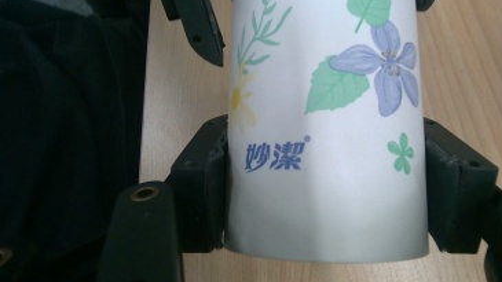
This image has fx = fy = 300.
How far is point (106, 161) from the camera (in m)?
0.225
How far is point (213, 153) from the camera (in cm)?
7.3
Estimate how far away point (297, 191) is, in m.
0.064
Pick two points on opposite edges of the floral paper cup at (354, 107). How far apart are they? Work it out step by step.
True size: about 4.7 cm
Edge pixels: (230, 107), (421, 107)
Size in pixels = 421 - 230 = 191 px
